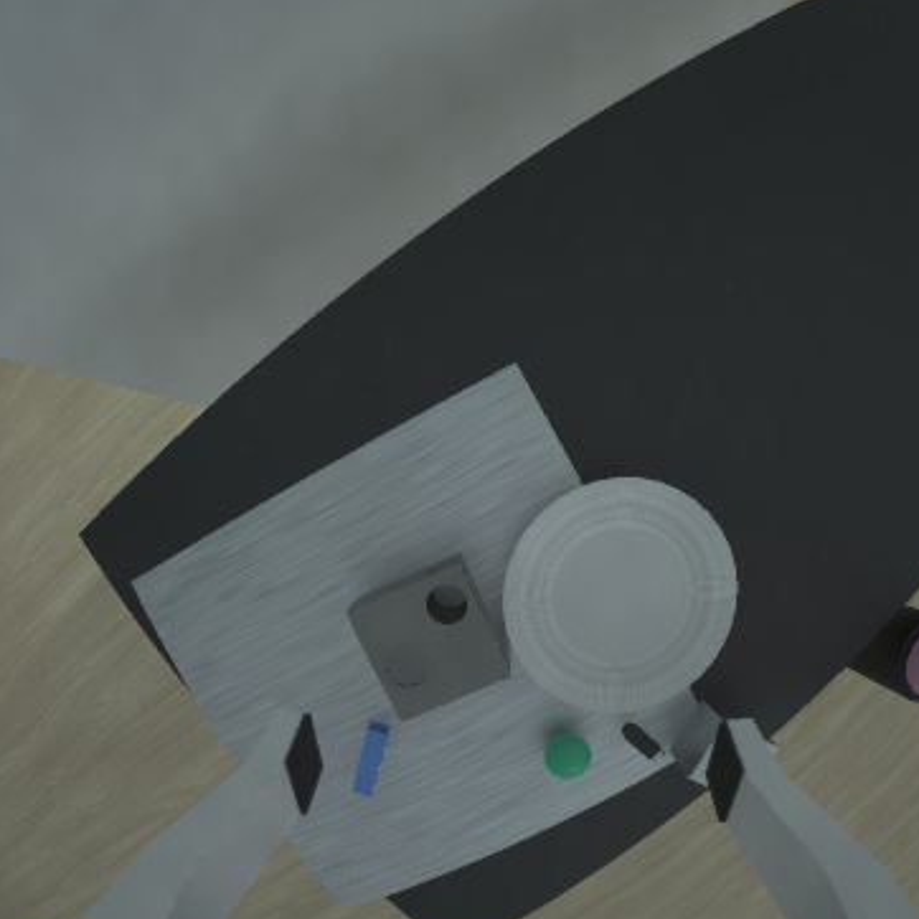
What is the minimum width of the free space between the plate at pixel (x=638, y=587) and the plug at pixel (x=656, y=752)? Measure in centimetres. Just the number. 2.1
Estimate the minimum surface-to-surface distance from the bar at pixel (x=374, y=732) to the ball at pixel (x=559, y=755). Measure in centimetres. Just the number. 13.1
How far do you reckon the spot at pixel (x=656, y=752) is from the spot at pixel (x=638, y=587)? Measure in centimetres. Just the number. 14.9
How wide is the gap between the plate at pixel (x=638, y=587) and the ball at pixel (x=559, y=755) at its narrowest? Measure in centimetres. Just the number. 2.6
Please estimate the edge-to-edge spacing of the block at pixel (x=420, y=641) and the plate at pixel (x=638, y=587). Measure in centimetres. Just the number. 0.6
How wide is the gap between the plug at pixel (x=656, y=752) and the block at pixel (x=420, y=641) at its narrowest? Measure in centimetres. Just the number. 12.1
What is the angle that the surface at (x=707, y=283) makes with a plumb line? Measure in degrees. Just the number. 90
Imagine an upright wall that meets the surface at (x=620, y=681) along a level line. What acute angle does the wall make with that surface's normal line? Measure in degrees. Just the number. 24
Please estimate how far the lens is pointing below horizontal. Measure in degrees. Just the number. 88
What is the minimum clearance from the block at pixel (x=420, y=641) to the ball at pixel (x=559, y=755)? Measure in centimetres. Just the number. 8.0
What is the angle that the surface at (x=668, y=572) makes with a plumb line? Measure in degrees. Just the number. 88
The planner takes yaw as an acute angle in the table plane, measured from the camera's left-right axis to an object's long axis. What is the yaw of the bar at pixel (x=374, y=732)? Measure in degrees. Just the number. 74
